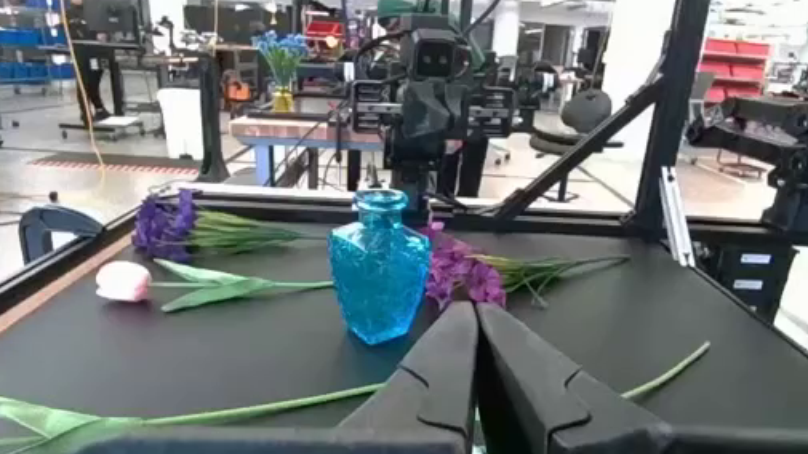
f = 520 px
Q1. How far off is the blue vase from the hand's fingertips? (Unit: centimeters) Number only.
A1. 31.4

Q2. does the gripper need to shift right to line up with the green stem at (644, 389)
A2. Yes.

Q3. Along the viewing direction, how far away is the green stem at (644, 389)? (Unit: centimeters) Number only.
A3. 40.8

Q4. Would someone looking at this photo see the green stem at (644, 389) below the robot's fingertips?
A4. Yes.

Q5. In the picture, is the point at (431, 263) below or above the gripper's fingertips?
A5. Above.

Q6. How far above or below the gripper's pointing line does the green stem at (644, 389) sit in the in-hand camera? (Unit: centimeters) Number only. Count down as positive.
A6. 19.5

